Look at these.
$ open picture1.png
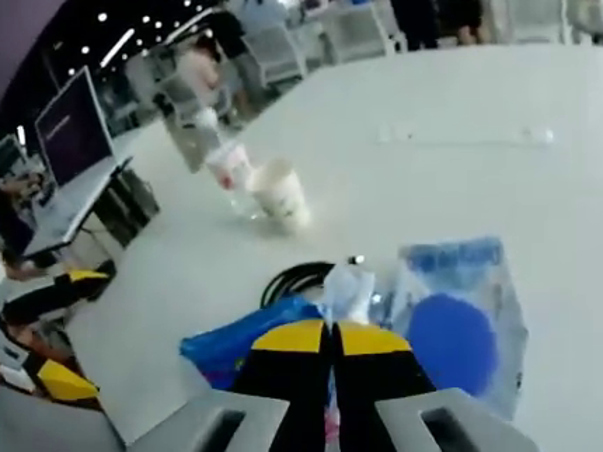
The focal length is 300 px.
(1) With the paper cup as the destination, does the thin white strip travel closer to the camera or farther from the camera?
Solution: closer
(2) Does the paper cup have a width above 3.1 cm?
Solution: yes
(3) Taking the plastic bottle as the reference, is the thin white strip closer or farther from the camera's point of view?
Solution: farther
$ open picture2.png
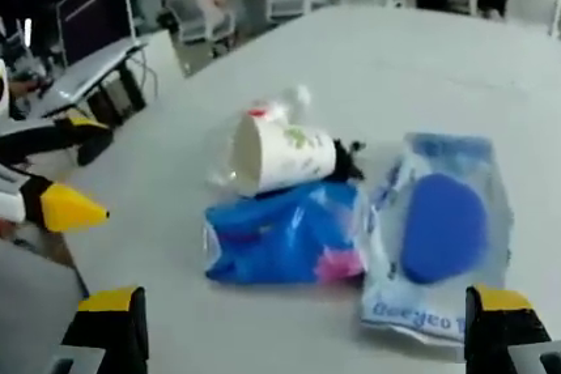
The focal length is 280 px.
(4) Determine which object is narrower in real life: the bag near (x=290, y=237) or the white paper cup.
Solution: white paper cup
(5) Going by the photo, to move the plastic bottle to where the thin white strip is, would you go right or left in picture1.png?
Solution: left
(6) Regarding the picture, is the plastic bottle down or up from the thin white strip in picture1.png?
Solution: down
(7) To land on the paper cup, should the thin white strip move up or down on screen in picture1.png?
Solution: down
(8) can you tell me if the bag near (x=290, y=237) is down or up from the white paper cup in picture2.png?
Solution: down
